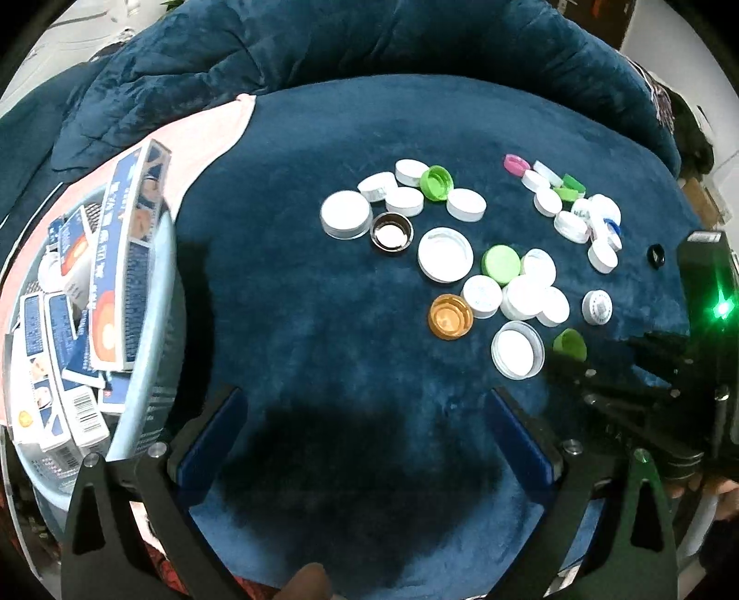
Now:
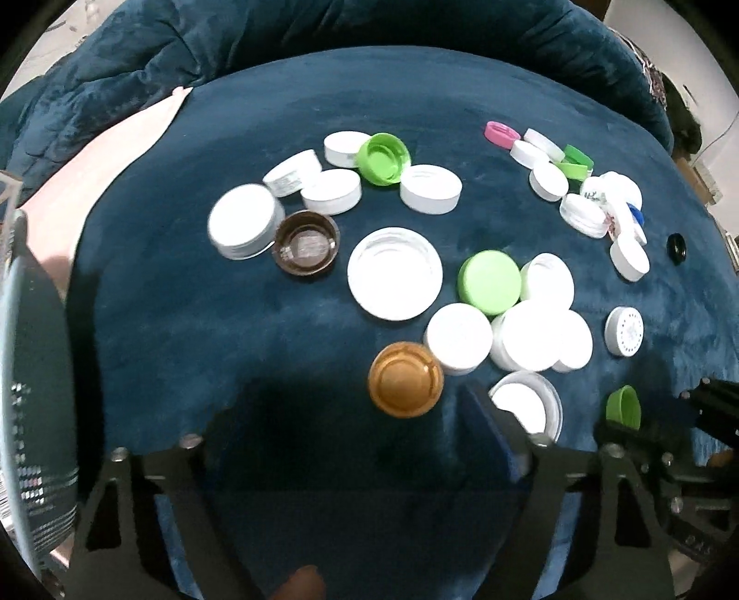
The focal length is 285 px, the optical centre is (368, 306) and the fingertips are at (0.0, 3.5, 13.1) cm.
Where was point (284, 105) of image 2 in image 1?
[350, 127]
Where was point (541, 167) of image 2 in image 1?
[542, 192]
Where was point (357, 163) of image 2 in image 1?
[419, 184]
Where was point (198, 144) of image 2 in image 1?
[282, 151]
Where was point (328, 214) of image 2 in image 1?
[405, 216]
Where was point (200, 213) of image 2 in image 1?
[306, 206]
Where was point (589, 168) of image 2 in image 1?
[580, 192]
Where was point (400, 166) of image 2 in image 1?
[446, 188]
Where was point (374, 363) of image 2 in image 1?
[432, 306]
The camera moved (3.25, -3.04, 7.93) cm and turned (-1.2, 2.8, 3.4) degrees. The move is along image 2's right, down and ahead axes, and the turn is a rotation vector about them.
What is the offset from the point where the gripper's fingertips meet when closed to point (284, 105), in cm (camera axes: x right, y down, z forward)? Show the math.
Same point in image 1: (350, 127)
Lens distortion: too large to triangulate
Estimated depth ≈ 21.8 cm
Right of the camera ≈ -8.2 cm
Down from the camera ≈ -19.6 cm
From the fingertips = (right, down, depth) - fingertips = (-8.2, -19.6, 21.8) - (0.0, 3.5, 13.1) = (-8.2, -23.1, 8.7) cm
Would closing now pinch that exact spot? no
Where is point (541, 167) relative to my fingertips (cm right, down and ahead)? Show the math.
Same point in image 1: (542, 192)
Lens distortion: too large to triangulate
Estimated depth ≈ 16.2 cm
Right of the camera ≈ 12.6 cm
Down from the camera ≈ -10.1 cm
From the fingertips = (right, down, depth) - fingertips = (12.6, -10.1, 16.2) - (0.0, 3.5, 13.1) = (12.6, -13.6, 3.1) cm
Would closing now pinch that exact spot? no
